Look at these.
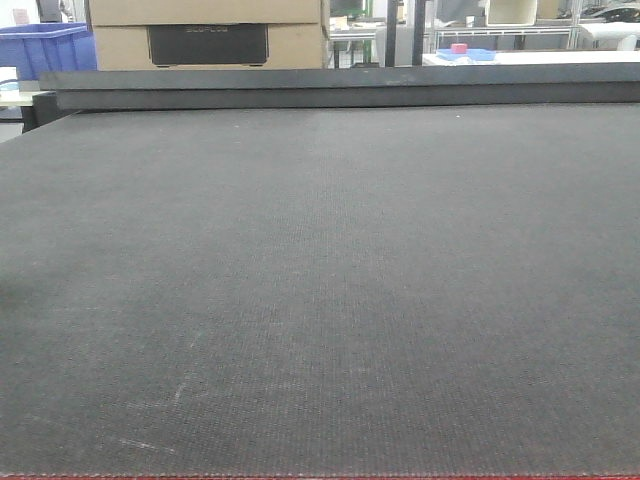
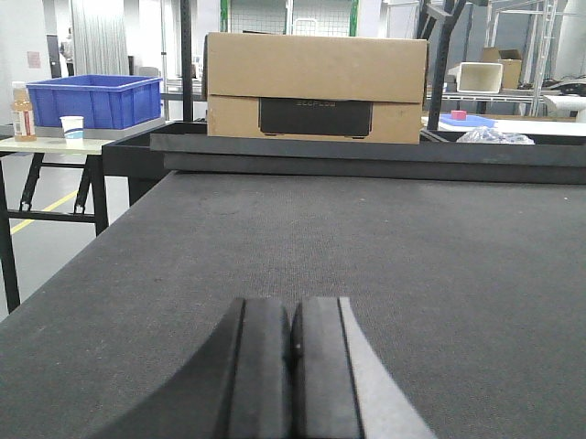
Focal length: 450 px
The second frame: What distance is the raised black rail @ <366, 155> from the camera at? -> 93.9 centimeters.
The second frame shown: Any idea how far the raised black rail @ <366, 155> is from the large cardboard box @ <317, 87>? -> 17.5 centimeters.
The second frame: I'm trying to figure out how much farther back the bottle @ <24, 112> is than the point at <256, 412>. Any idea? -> 133.4 centimeters.
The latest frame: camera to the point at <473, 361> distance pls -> 38.2 centimeters.
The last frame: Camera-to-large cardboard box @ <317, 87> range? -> 93.0 centimeters.
